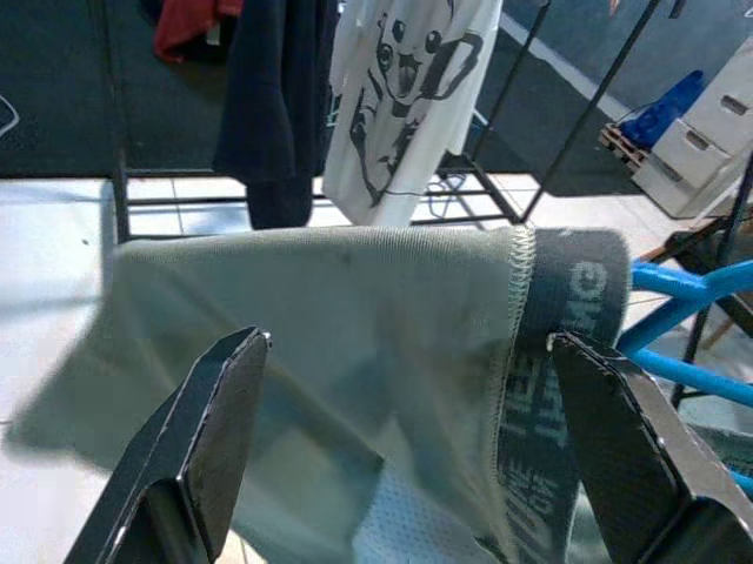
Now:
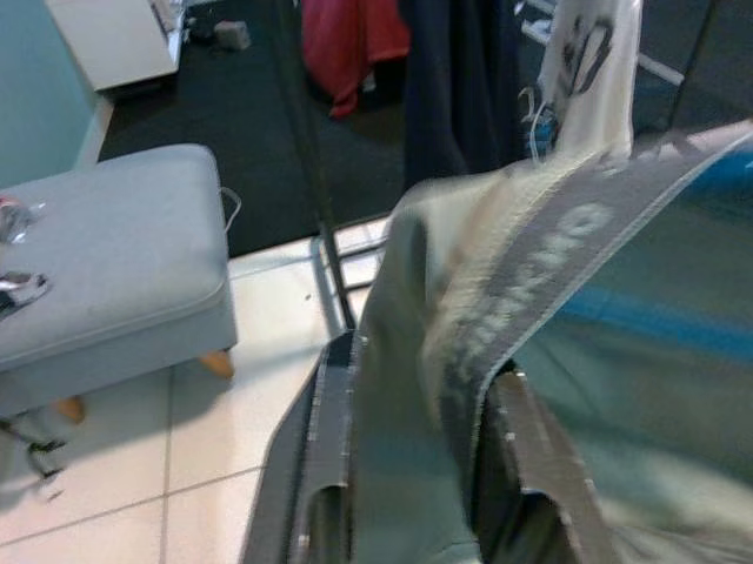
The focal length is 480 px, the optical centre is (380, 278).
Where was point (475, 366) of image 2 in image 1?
on the gripper
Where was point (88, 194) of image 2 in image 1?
out of view
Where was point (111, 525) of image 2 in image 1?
out of view
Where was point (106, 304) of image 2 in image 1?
out of view
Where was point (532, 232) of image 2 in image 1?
moved
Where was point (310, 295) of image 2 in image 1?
[88, 241]
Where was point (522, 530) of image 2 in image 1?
on the gripper
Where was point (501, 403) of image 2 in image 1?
on the gripper
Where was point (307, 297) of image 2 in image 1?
[84, 243]
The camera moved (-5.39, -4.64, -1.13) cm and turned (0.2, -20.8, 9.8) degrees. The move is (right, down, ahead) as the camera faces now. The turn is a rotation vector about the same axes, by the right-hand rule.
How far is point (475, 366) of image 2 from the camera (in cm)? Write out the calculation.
Same point in image 1: it moves with the camera, so can't triangulate
Depth by eye: about 7.7 cm
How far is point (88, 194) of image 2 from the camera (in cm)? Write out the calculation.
Same point in image 1: out of view, so can't triangulate
Depth by eye: about 101.0 cm
